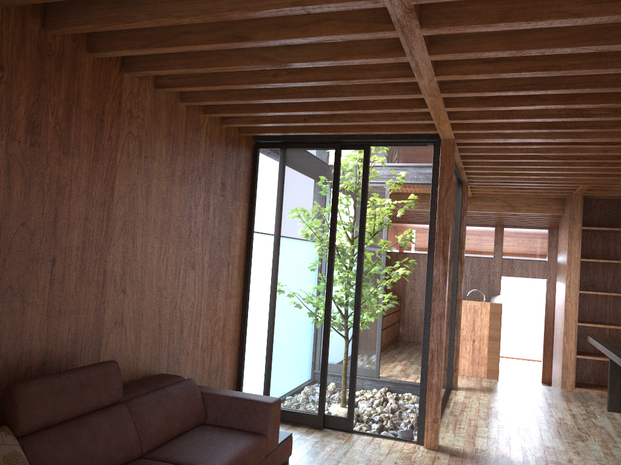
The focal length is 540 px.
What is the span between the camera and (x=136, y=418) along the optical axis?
270cm

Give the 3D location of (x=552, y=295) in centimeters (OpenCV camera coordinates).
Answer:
(377, 97, 872)

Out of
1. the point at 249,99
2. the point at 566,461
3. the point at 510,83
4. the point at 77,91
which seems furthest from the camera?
the point at 566,461

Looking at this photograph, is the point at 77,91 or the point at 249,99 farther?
the point at 249,99

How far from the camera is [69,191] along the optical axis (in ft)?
8.62

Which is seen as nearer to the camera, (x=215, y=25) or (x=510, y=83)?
(x=215, y=25)

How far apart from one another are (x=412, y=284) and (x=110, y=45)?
7.49 m

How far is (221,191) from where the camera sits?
13.3 feet

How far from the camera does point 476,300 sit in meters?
9.08

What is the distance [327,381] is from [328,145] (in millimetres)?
1891

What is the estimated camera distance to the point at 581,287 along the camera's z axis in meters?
6.68

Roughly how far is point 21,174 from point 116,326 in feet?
3.36

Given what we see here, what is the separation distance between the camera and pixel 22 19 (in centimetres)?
233

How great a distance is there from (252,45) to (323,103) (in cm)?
108

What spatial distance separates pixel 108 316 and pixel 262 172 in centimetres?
198

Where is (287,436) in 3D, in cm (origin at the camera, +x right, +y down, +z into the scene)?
(-20, 129, 346)

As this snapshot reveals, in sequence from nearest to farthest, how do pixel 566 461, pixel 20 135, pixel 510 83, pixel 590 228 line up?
pixel 20 135 → pixel 510 83 → pixel 566 461 → pixel 590 228

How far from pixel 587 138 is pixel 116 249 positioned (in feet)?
10.4

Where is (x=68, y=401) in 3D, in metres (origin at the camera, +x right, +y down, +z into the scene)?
(-1.10, 0.73, 2.36)

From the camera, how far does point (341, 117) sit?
3.74 m

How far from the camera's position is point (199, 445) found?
2.81m

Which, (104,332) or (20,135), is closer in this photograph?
(20,135)

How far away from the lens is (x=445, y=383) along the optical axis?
5374mm
